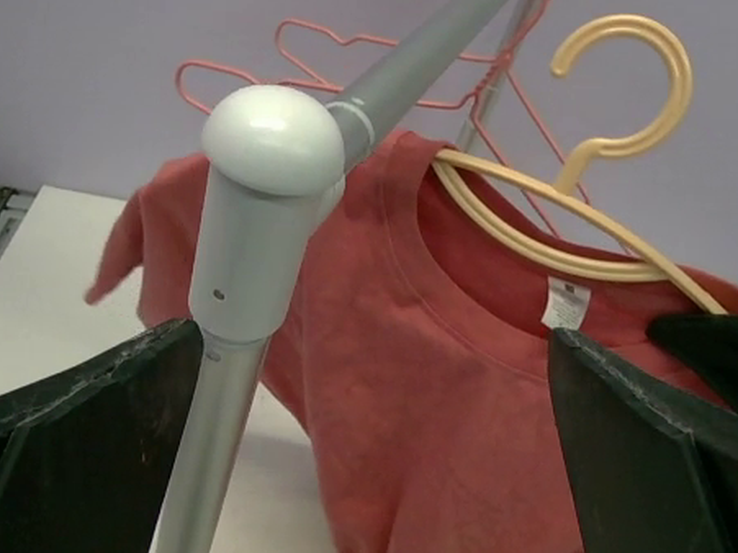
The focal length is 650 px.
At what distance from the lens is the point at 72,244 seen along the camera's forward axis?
0.746 m

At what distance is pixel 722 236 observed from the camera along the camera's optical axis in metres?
0.881

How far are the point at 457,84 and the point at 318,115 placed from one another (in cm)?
58.0

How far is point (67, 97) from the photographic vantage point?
28.33 inches

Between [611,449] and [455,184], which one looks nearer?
[611,449]

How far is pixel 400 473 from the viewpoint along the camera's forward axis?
0.396 metres

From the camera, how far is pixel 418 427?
37.8 centimetres

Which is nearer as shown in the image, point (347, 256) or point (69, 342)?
point (347, 256)

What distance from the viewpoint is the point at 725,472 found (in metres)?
0.068

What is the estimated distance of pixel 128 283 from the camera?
0.727 metres

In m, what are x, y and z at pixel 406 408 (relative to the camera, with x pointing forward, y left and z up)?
(0.375, -0.022, -0.076)

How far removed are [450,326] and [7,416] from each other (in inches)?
10.81

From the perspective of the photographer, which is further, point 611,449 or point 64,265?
point 64,265

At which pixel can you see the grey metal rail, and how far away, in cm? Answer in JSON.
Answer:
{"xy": [419, 51], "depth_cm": 22.3}

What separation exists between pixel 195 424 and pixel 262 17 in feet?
1.829

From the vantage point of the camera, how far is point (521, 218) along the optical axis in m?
0.331

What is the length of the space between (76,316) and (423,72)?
573 millimetres

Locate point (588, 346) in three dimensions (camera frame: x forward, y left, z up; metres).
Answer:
(0.125, -0.043, -0.014)
